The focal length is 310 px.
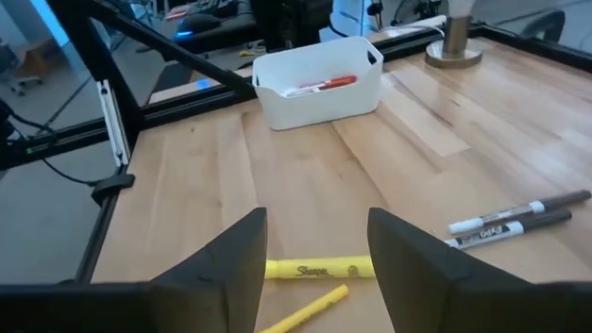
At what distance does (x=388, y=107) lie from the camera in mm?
492

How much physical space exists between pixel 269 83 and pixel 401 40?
31.4 centimetres

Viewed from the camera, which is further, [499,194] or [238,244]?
[499,194]

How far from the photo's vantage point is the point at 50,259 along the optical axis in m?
1.515

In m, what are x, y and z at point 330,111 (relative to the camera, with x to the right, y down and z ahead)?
(0.053, -0.084, 0.472)

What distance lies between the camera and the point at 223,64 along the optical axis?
811 mm

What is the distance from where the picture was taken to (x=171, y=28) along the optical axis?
35.87 inches

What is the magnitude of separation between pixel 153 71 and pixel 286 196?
3.591 metres

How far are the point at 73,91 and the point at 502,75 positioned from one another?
4075mm

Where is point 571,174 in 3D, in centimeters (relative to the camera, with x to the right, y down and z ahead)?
(29.0, 0.8, 32.5)

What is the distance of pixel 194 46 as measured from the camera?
84.2 cm

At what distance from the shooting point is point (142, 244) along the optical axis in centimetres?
35.2

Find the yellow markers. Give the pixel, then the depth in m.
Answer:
[316, 271], 0.272 m

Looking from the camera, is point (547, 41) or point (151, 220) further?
point (547, 41)

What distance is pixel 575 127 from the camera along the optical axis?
0.379 metres

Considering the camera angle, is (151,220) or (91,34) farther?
(91,34)

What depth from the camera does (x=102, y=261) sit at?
1.122ft

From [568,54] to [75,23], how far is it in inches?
30.26
